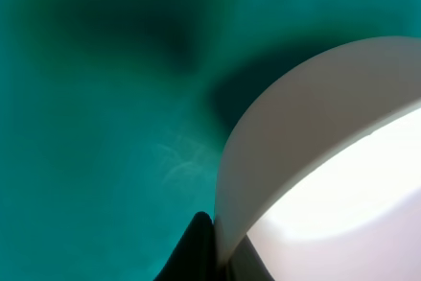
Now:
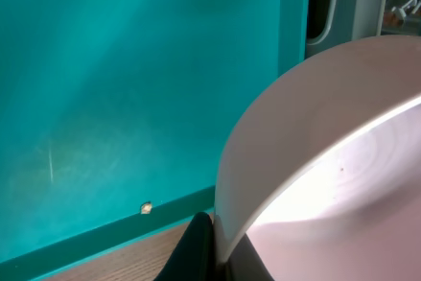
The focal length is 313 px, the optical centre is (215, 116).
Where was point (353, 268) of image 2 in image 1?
out of view
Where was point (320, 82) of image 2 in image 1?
moved
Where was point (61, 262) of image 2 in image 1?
out of view
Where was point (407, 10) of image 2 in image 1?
out of view
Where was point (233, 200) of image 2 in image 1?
moved
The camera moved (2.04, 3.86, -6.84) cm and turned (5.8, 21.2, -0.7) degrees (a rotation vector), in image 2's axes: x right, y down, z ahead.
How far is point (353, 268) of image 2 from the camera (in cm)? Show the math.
Match in image 1: out of view, so can't triangulate
Depth by eye ≈ 12.8 cm
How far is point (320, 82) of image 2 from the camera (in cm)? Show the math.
Match in image 1: it moved, so can't triangulate
Depth by eye ≈ 7.8 cm
